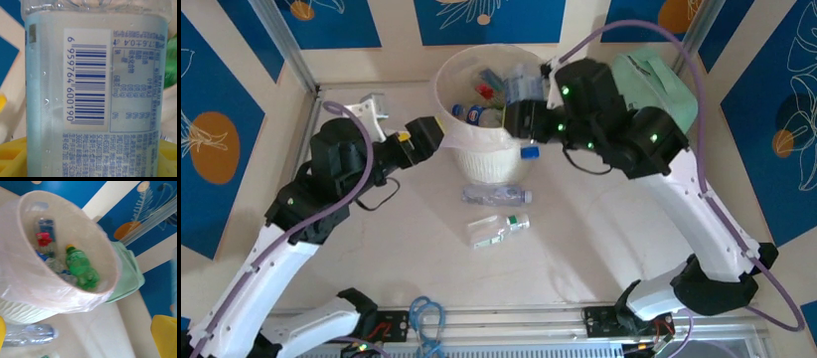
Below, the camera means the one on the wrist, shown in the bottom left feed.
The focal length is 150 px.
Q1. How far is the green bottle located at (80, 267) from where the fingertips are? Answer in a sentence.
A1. The gap from the gripper tips to the green bottle located at (80, 267) is around 0.280 metres.

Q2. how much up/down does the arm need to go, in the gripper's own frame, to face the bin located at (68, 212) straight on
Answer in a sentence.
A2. According to the wrist camera, the bin located at (68, 212) sits relative to the claw's center line at 0.041 metres up.

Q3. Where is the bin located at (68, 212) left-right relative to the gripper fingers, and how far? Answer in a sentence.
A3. The side offset from the fingertips to the bin located at (68, 212) works out to 0.024 metres left.

